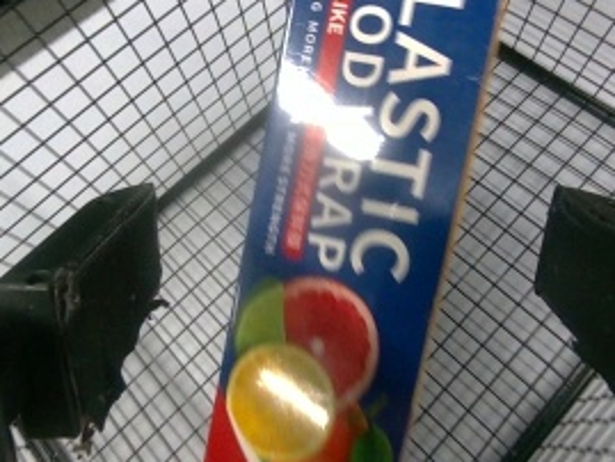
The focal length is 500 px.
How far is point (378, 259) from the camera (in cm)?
12.2
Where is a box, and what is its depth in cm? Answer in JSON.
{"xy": [364, 181], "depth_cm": 12.2}
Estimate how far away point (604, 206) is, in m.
0.082
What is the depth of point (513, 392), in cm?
21.4
